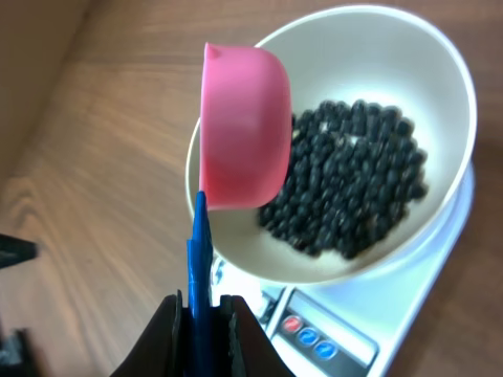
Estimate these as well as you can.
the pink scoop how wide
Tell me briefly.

About 0.035 metres, judging by the image.

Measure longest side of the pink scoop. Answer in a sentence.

I'd put the pink scoop at 0.064 metres.

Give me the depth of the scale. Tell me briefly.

Around 0.226 metres.

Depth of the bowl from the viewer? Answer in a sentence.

That's 0.212 metres.

